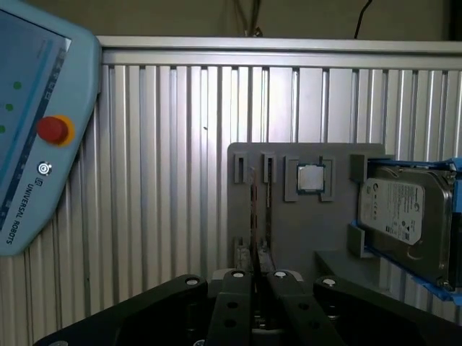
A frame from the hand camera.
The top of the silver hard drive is 153 millimetres above the table.
